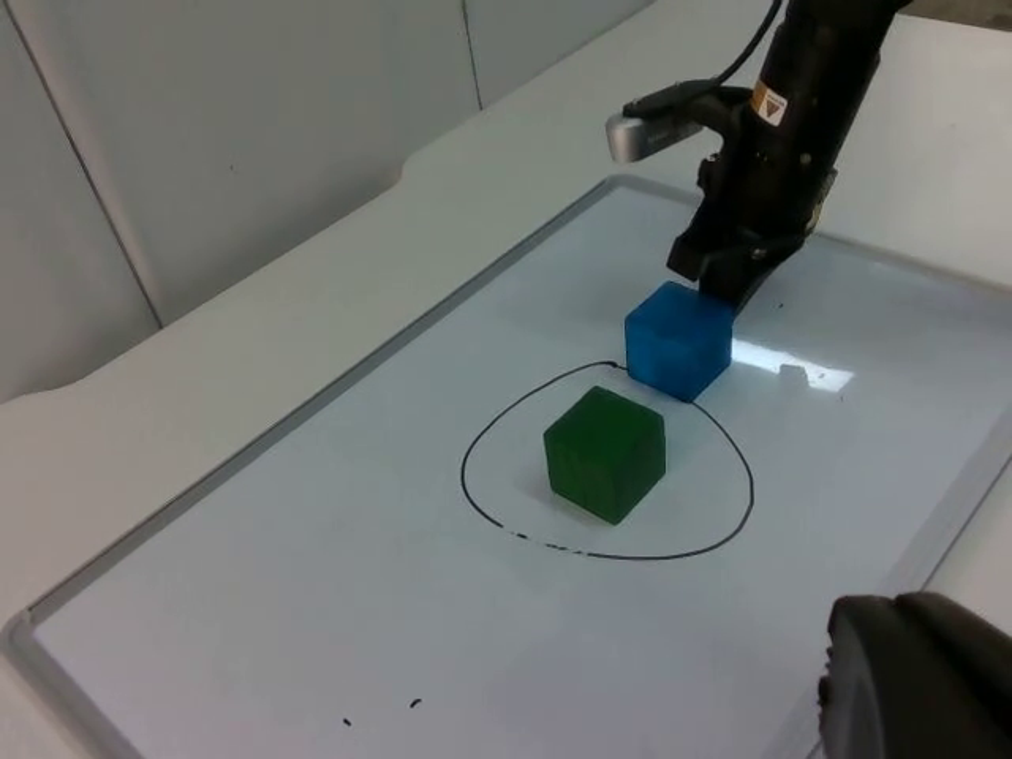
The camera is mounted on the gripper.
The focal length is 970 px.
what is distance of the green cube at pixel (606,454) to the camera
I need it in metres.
0.517 metres

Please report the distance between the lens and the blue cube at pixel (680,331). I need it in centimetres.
59.7 centimetres

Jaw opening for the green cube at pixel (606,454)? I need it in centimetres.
6.5 centimetres

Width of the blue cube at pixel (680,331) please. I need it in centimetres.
7.4 centimetres

